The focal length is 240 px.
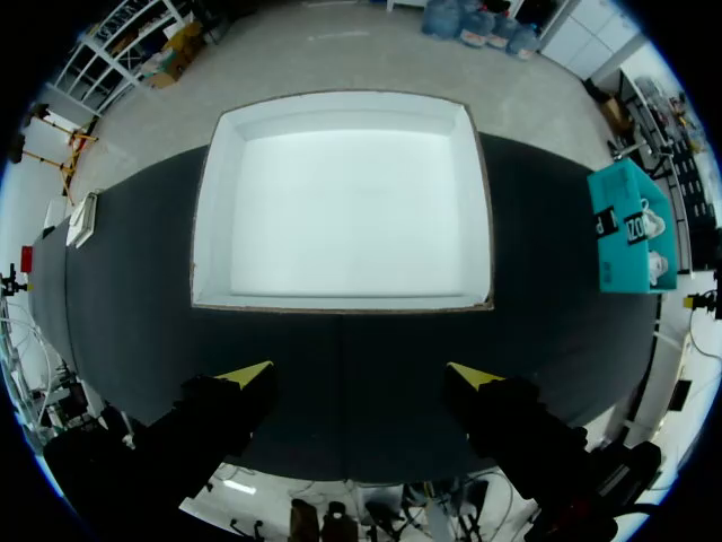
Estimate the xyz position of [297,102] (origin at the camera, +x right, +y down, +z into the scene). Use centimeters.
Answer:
(-9.3, -25.1, 26.6)

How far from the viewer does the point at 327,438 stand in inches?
13.78

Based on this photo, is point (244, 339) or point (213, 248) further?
point (244, 339)

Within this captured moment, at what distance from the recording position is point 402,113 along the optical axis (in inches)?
11.88

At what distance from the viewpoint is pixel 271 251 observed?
0.352 metres

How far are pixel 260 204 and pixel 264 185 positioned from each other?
0.034m

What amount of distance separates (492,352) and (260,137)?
0.559 metres

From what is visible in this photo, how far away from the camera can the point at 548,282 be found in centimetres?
34.8

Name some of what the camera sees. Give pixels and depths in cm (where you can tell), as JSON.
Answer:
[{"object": "white box", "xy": [344, 203], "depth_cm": 35.2}, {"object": "teal shoebox", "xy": [632, 225]}]

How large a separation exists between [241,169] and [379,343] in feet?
1.238

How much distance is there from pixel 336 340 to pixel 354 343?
0.028 metres

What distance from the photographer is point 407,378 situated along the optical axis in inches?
13.75

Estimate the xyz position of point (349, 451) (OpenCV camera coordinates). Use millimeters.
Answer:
(-23, 316, 350)

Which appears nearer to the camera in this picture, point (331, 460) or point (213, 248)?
point (213, 248)

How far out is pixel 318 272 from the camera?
35.1 centimetres

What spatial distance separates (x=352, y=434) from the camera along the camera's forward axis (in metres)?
0.350

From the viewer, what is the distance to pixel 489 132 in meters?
0.351

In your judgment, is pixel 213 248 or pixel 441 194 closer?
pixel 213 248
